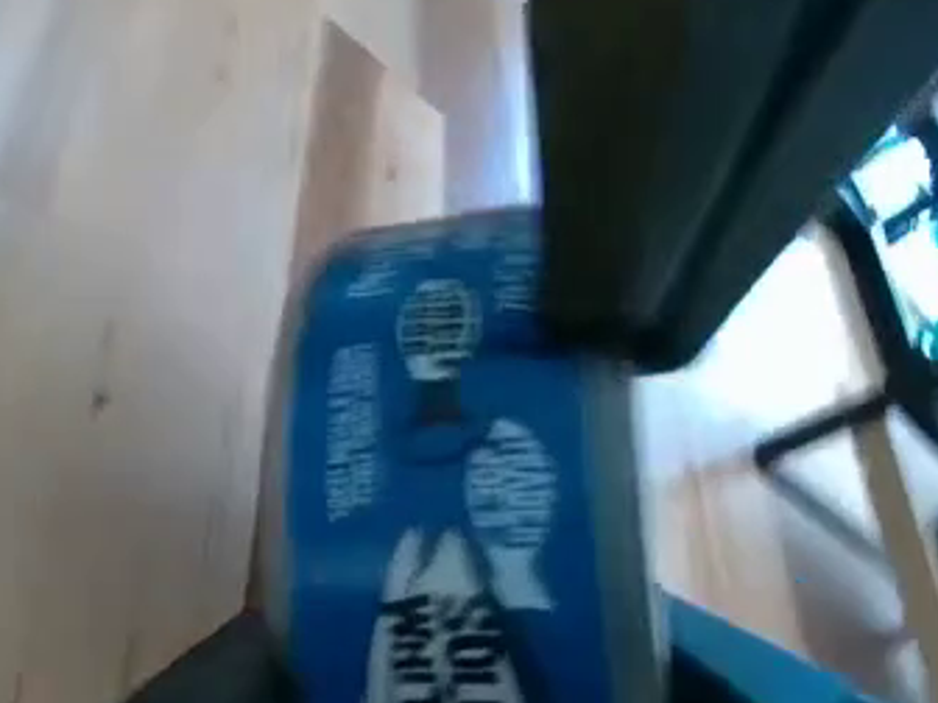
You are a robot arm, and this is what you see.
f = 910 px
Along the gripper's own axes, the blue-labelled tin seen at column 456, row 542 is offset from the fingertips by 5 millimeters to the left, 23 millimeters up and 27 millimeters back.
